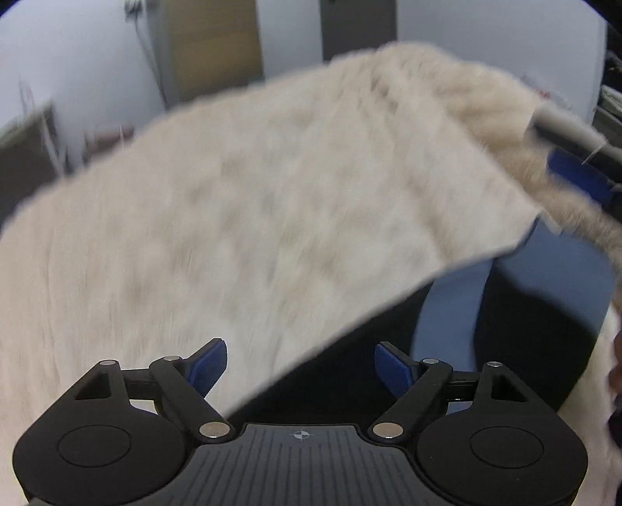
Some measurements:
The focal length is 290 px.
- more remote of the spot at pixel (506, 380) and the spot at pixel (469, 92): spot at pixel (469, 92)
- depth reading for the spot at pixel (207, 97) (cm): 98.9
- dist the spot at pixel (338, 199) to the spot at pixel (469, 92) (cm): 35.3
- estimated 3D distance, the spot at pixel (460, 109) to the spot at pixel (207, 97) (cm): 99.4
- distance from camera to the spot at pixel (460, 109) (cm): 40.3
